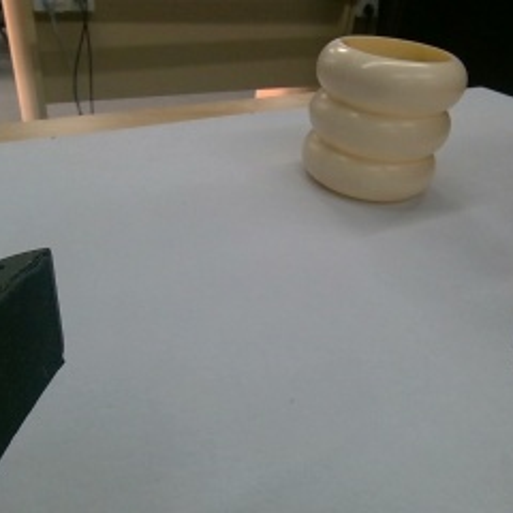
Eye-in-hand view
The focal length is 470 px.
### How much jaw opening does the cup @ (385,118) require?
about 9.9 cm

